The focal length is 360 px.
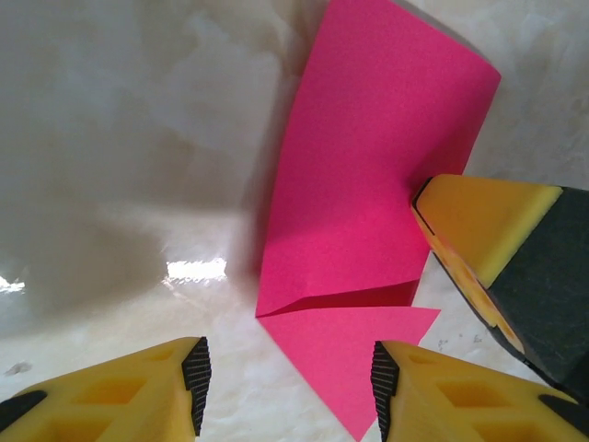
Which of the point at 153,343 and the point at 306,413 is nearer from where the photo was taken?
the point at 153,343

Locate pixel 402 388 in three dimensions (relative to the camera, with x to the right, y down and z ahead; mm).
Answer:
(23, 33, 72)

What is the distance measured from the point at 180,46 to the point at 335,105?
0.160ft

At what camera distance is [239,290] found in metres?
0.123

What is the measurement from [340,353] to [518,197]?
3.84 inches

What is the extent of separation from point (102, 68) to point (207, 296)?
7.1cm

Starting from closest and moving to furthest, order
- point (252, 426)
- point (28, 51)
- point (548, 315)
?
point (28, 51) → point (548, 315) → point (252, 426)

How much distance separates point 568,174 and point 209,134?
211 mm

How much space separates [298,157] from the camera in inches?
4.50

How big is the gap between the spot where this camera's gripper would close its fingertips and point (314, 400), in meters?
0.089

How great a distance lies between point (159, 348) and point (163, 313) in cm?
3.1

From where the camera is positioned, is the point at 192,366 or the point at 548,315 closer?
the point at 192,366

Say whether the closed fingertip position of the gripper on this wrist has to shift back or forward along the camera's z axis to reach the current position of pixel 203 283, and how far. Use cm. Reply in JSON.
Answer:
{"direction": "forward", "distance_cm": 2.2}

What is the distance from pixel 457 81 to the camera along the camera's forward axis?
13.3 cm

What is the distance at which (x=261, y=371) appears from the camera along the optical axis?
0.144 meters

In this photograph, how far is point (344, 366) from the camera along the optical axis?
167 millimetres

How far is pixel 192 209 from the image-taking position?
0.104 meters

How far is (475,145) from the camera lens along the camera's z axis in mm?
155

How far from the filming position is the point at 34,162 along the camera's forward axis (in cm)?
8.1

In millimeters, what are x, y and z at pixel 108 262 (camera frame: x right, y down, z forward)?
(-49, 11, 98)

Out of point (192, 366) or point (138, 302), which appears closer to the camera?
point (192, 366)

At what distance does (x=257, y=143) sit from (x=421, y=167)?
7.1 cm

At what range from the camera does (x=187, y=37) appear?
8.7 centimetres

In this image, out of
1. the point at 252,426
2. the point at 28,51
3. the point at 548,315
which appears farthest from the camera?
the point at 252,426

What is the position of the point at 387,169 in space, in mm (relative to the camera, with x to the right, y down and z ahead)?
(37, -20, 133)

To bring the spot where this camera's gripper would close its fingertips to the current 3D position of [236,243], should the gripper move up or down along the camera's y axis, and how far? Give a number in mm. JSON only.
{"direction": "up", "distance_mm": 28}

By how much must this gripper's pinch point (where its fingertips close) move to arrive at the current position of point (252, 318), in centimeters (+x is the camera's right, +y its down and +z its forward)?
(-1.4, 0.0, 3.7)
